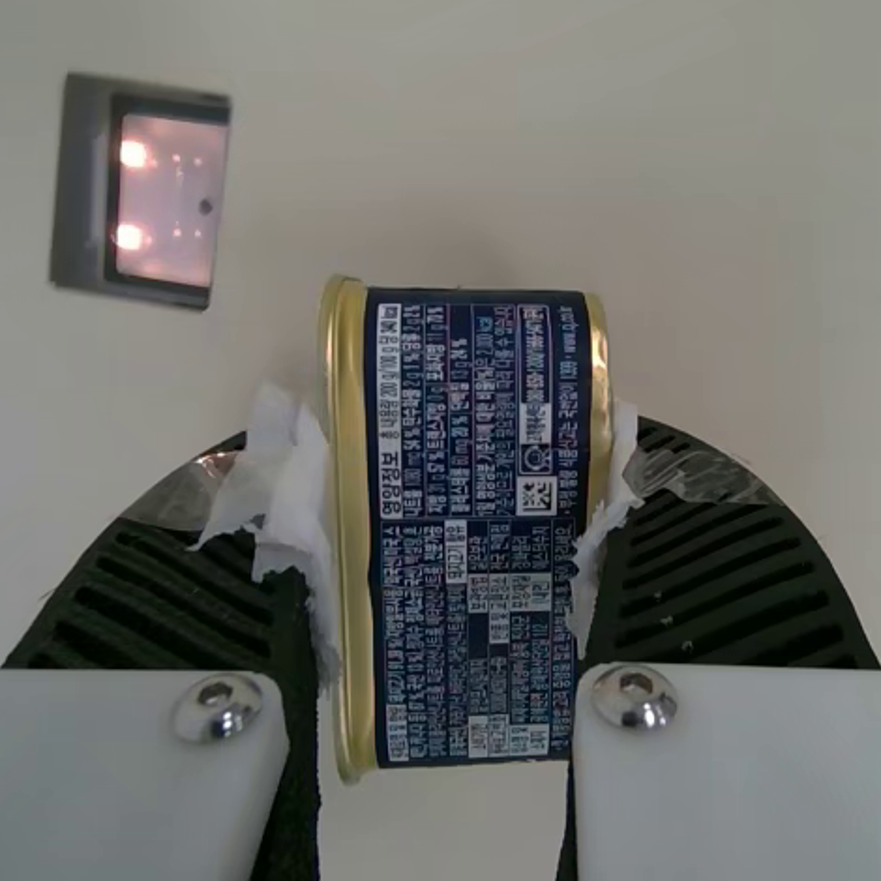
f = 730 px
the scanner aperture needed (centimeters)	5.2
